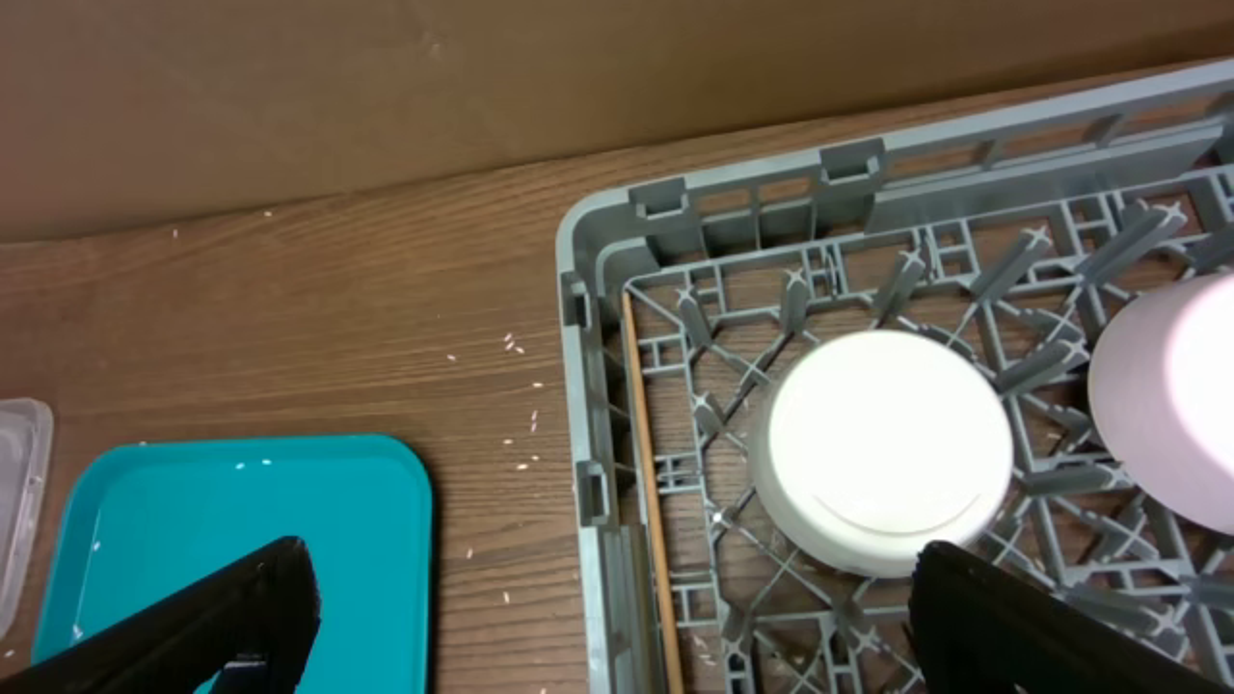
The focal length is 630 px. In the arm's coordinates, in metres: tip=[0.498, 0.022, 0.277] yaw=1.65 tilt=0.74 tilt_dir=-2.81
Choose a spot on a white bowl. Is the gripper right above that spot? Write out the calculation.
White bowl: at (880, 440)
Spot straight below the gripper: (723, 538)
Offset right in the picture ≈ 0.073 m
Offset up in the picture ≈ 0.041 m
Picture right, in the arm's axes = (cos(yaw), sin(yaw)) = (cos(1.65), sin(1.65)) = (-0.079, 0.997)
Picture up, in the arm's axes = (-sin(yaw), cos(yaw)) = (-0.997, -0.079)
Move = offset right × picture right + offset up × picture up = 0.073 × (-0.079, 0.997) + 0.041 × (-0.997, -0.079) = (-0.047, 0.070) m
Goal = tip + move = (0.498, 0.022) + (-0.047, 0.070) = (0.451, 0.092) m
Distance to move = √((-0.047)² + 0.070²) = 0.084 m
Lined up (within 0.02 m)? 0.084 ≥ 0.02, so no
